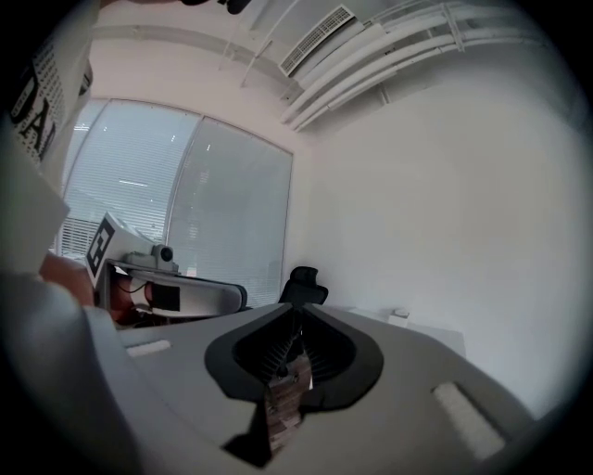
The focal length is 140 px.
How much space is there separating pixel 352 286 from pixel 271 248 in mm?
883

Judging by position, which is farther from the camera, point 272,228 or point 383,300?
point 272,228

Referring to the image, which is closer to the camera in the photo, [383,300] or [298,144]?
[383,300]

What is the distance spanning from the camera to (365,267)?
3.563 ft

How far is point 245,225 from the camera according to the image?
4.253 ft

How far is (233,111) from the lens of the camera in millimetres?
1172

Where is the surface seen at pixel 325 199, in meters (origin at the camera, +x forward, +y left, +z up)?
(1.533, -0.312, 0.407)

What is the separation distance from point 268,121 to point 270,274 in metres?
1.816

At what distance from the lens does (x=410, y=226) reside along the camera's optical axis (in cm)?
83.9

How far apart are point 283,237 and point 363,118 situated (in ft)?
5.264

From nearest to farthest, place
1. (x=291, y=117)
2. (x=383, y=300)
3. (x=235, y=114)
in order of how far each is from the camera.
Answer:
1. (x=383, y=300)
2. (x=235, y=114)
3. (x=291, y=117)

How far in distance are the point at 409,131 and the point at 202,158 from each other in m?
1.819

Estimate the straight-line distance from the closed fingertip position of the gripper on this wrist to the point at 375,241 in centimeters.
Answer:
113.1

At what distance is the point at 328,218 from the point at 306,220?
0.335 meters

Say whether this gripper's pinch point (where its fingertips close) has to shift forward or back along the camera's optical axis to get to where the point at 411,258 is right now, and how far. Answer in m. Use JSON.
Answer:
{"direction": "forward", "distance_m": 0.702}

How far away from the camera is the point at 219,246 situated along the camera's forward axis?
1155 mm

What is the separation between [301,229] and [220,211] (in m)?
0.911

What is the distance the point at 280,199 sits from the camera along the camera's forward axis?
59.97 inches

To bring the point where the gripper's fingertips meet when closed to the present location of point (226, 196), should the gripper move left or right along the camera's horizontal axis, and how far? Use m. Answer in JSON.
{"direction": "left", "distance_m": 0.656}

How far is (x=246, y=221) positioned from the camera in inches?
51.30

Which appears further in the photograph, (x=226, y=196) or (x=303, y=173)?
(x=303, y=173)

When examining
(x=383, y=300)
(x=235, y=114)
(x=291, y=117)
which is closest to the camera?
(x=383, y=300)

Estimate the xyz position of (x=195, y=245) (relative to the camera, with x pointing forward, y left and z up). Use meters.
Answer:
(1.036, 0.877, -0.079)

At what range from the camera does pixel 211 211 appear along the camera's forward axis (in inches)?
44.05

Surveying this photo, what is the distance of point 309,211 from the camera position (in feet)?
5.624

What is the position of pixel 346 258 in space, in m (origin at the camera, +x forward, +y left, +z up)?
(1.240, -0.451, -0.205)

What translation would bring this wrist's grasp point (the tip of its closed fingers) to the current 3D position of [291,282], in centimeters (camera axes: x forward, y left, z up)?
(135.2, 6.3, -44.5)
